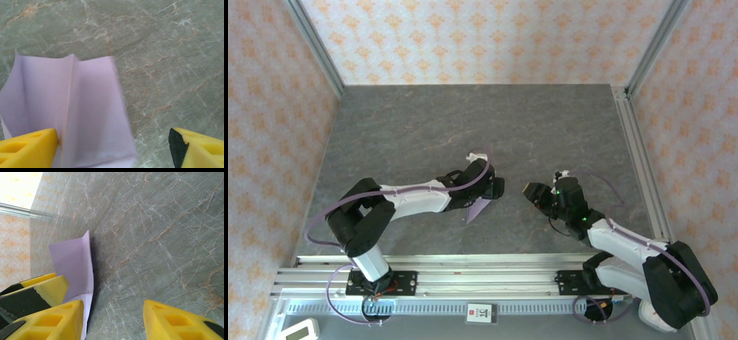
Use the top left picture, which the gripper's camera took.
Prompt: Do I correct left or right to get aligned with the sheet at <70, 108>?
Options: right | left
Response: left

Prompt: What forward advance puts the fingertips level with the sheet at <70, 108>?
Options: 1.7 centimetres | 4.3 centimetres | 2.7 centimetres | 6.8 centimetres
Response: 4.3 centimetres

